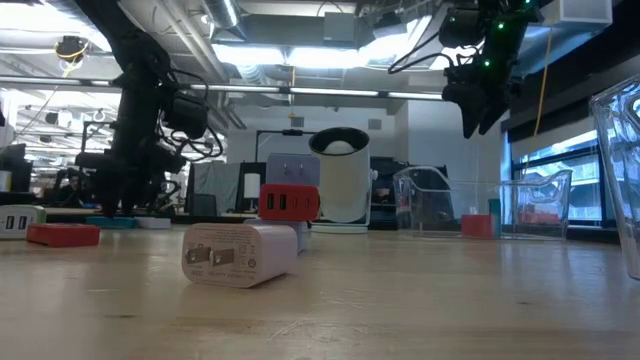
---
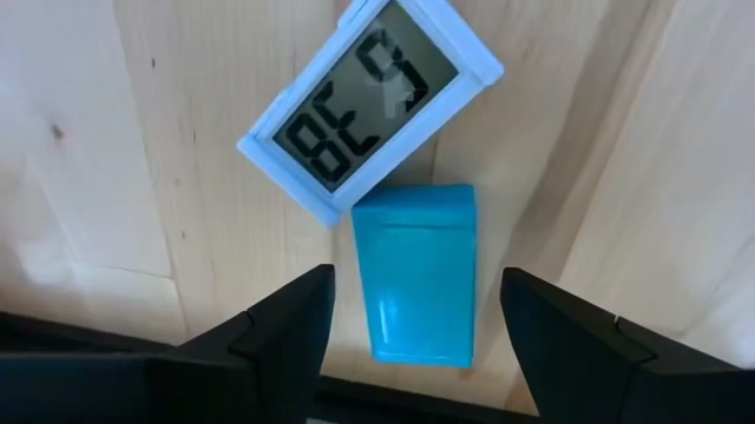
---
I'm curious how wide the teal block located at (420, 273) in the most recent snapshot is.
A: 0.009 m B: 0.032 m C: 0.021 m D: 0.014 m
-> B
